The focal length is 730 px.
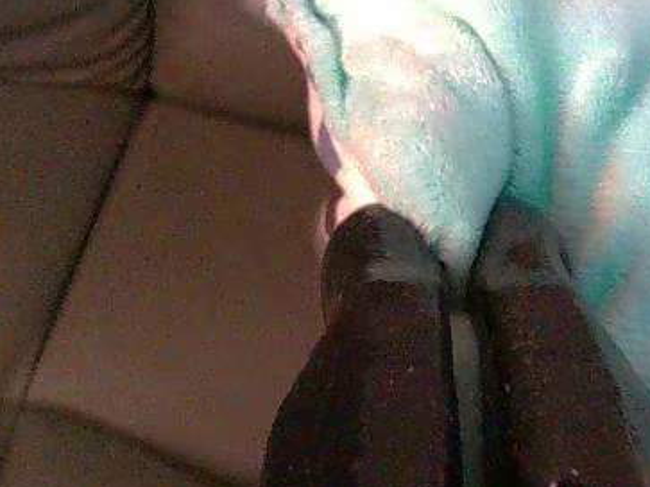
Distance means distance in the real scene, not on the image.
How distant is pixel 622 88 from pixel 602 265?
0.027 meters

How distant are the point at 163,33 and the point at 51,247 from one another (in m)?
0.204

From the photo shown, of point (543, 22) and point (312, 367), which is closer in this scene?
point (312, 367)

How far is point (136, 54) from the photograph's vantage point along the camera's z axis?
1.949 feet

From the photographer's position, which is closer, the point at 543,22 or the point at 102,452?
the point at 543,22

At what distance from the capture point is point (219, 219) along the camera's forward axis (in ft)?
1.746

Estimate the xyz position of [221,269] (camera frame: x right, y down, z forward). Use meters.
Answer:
(-0.070, 0.017, 0.502)

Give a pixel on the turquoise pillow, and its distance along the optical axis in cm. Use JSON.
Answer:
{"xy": [620, 108], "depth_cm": 10.3}

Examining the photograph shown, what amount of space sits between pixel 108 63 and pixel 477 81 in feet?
1.765

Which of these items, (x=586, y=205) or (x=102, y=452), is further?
(x=102, y=452)

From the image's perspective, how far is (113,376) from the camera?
0.443 meters

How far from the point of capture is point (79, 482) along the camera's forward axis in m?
0.398

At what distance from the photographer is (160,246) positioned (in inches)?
20.05

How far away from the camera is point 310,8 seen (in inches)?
5.69

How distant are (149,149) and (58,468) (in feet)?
0.834

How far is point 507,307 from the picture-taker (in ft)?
0.233

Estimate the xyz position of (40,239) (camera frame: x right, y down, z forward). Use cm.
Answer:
(-18.6, -0.3, 49.4)

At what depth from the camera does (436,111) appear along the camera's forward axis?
0.094 meters
